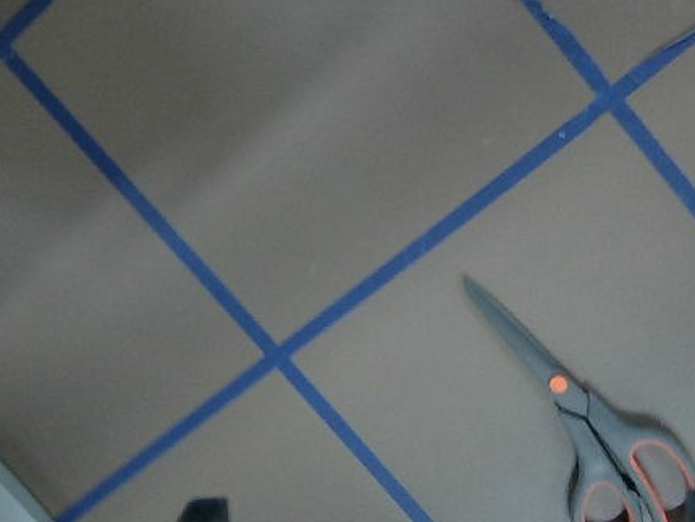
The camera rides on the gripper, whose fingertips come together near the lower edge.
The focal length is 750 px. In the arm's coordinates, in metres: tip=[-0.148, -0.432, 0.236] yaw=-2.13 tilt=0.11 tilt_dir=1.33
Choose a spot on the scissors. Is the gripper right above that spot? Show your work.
Scissors: pixel (632, 463)
Spot straight below the gripper: (471, 283)
Error right in the picture: about 0.085 m
Error up in the picture: about -0.100 m
Picture right, in the arm's axes = (cos(yaw), sin(yaw)) = (cos(-2.13), sin(-2.13)) = (-0.531, -0.848)
Picture up, in the arm's axes = (-sin(yaw), cos(yaw)) = (0.848, -0.531)
Move = error right * picture right + error up * picture up = 0.085 * (-0.531, -0.848) + (-0.100) * (0.848, -0.531) = (-0.130, -0.019) m
Target = tip + move = (-0.148, -0.432) + (-0.130, -0.019) = (-0.278, -0.451) m
Length of the move = sqrt((-0.130)^2 + (-0.019)^2) = 0.131 m
Lined up (within 0.02 m)? 0.131 >= 0.02, so no
